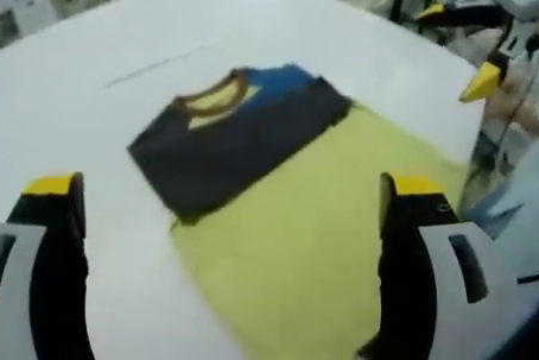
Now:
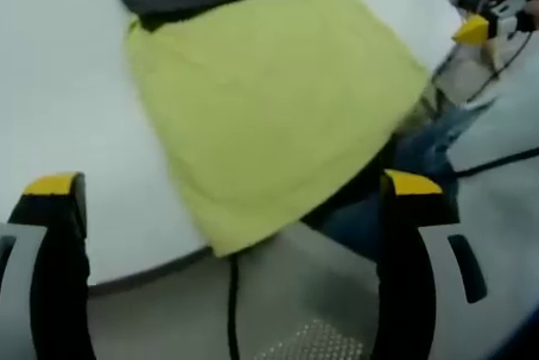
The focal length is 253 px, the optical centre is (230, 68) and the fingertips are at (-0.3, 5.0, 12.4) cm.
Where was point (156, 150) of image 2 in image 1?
[213, 328]
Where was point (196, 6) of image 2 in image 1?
[230, 191]
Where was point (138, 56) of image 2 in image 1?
[185, 254]
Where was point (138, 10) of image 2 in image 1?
[173, 202]
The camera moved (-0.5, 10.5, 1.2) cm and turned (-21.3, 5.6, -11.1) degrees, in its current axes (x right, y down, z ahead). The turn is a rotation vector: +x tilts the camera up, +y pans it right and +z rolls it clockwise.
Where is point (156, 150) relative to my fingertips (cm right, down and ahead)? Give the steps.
Match in image 1: (213, 328)
Lens distortion: too large to triangulate
Estimated depth ≈ 20.5 cm
Right of the camera ≈ -6.5 cm
Down from the camera ≈ 7.1 cm
From the fingertips = (right, down, depth) - fingertips = (-6.5, 7.1, 20.5) - (-0.3, 5.0, 12.4) = (-6.2, 2.1, 8.1) cm
Between the fingers? no
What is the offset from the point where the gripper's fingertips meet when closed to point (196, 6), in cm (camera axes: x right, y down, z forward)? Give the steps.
Match in image 1: (230, 191)
Lens distortion: too large to triangulate
Estimated depth ≈ 29.6 cm
Right of the camera ≈ -4.1 cm
Down from the camera ≈ -7.4 cm
From the fingertips = (right, down, depth) - fingertips = (-4.1, -7.4, 29.6) - (-0.3, 5.0, 12.4) = (-3.8, -12.4, 17.2) cm
Between the fingers? no
